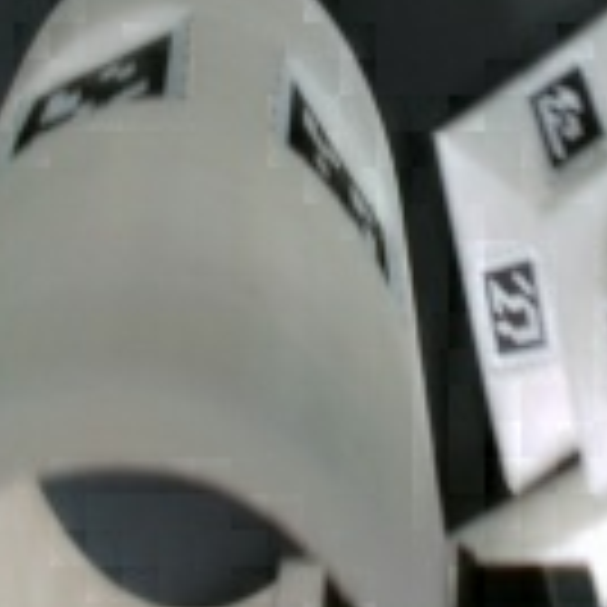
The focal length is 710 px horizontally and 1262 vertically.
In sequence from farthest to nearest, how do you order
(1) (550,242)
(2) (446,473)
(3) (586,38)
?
(2) (446,473), (3) (586,38), (1) (550,242)

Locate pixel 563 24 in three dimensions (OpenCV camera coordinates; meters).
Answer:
(0.099, -0.059, 0.261)

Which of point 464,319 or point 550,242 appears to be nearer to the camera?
point 550,242

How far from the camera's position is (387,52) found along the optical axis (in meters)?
0.259

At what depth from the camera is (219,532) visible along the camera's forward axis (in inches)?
11.00

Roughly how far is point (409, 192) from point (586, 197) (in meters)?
0.074

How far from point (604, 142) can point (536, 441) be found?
69 millimetres

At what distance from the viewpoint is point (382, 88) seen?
26.0cm

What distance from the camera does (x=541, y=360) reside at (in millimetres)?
257

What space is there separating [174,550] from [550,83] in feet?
0.562

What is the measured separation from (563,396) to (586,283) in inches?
2.22

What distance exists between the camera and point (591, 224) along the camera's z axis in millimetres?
207

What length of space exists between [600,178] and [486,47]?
0.219 ft

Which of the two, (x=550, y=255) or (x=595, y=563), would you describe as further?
(x=595, y=563)

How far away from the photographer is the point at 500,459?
0.278 metres

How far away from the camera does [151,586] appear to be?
281mm

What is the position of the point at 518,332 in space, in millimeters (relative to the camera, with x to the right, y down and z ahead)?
(79, 6, 258)

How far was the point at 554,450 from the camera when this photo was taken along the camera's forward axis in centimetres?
27.0

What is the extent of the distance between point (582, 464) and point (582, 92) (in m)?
0.083

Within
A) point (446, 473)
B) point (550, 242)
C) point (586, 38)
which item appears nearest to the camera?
point (550, 242)

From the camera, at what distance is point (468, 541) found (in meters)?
0.278

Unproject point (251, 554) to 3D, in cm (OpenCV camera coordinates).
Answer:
(-1.9, 5.4, 28.1)

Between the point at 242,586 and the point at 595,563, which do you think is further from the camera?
the point at 242,586
